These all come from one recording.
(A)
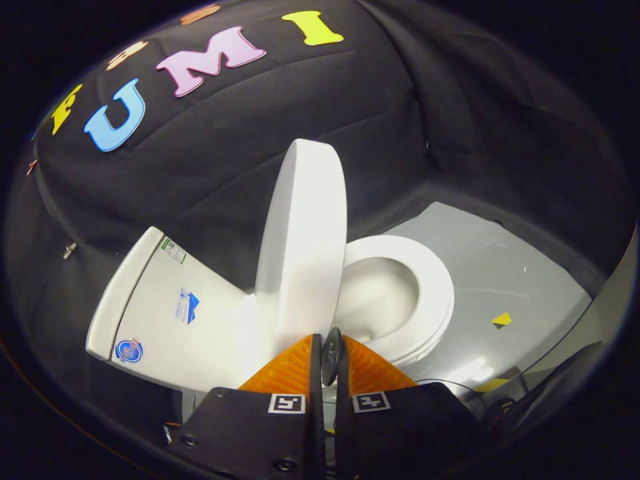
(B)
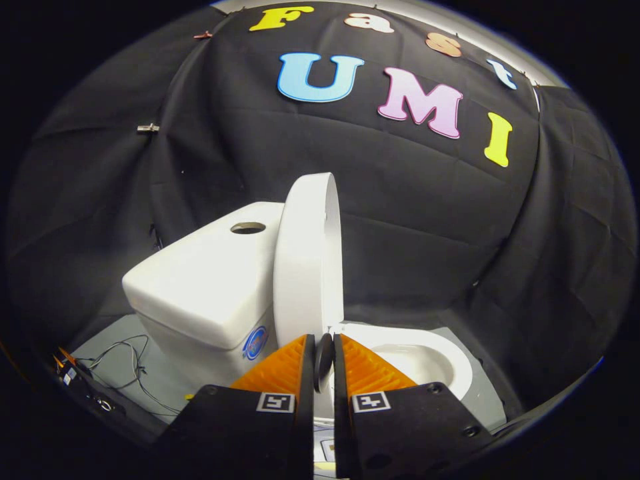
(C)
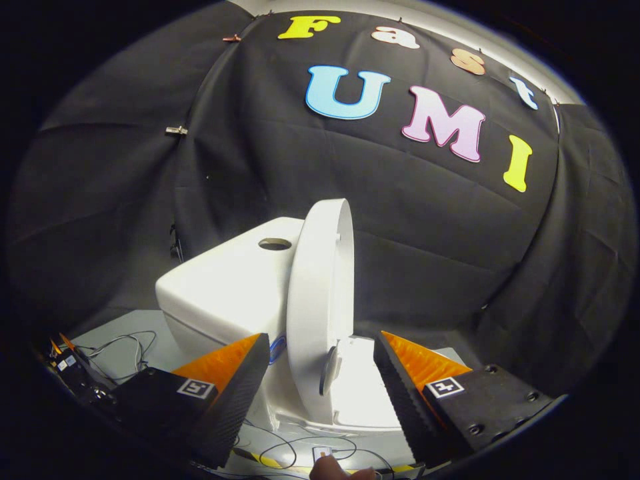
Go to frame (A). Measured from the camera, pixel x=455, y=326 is 21.5 inches away.
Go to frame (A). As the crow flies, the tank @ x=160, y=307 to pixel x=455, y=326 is 30.8 inches.
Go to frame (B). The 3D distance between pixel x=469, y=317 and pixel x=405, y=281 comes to 22.5 inches.
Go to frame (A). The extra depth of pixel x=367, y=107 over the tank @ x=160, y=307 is 14.7 inches.
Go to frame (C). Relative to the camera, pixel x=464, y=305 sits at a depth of 35.9 inches.
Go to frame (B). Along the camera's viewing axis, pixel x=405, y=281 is 37.6 inches out.
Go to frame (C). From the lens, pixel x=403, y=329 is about 39.2 inches away.
